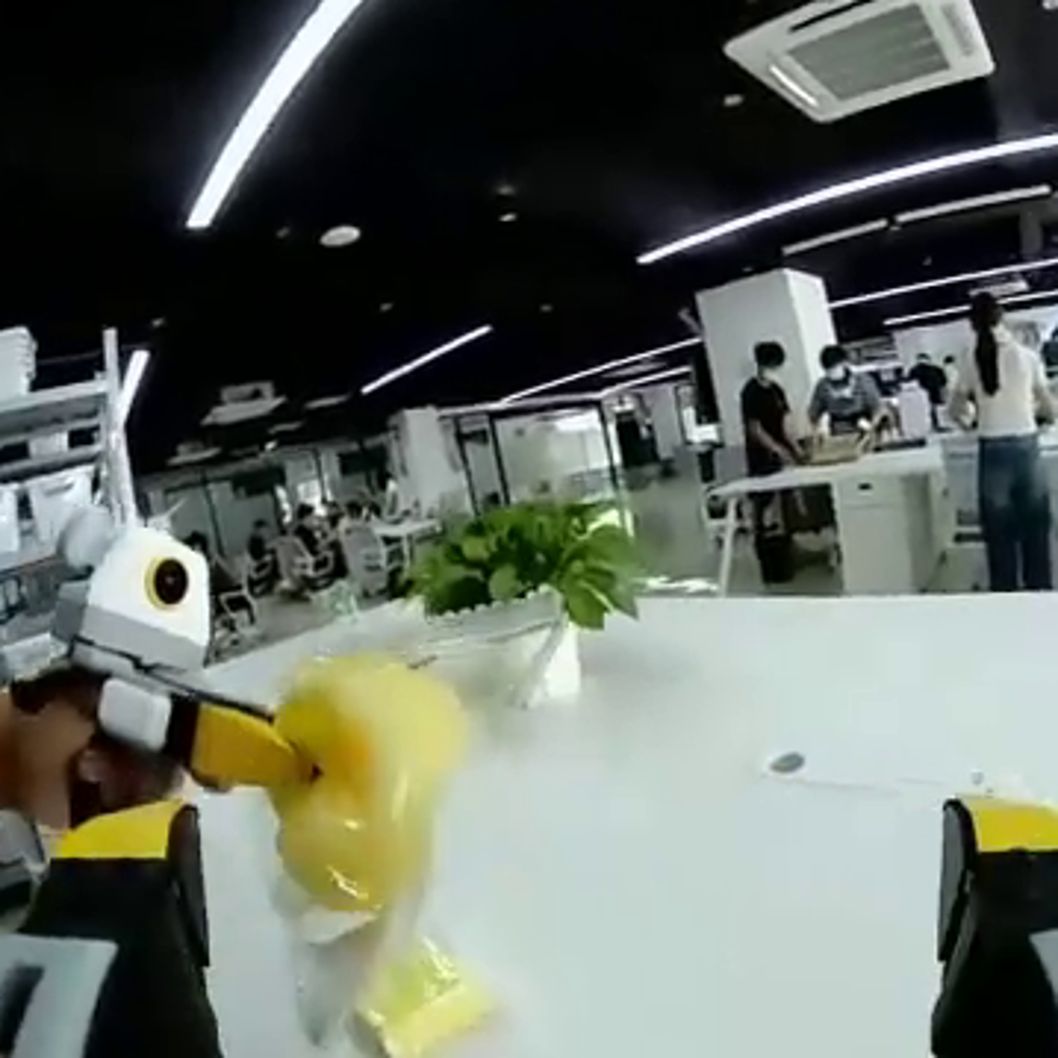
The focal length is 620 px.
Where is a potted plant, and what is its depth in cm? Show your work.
Position in the image: (531, 573)
Opposite edges: (479, 644), (601, 508)
Size in pixels = sqrt((601 - 479)**2 + (644 - 508)**2) = 183 px
Physical size ~ 28.1 cm
Distance from the camera = focal length * physical size / size in pixels = 620 * 28.1 / 183 = 95.2 cm
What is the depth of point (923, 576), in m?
3.00
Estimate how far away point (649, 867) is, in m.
0.51
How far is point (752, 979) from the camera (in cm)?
34.1
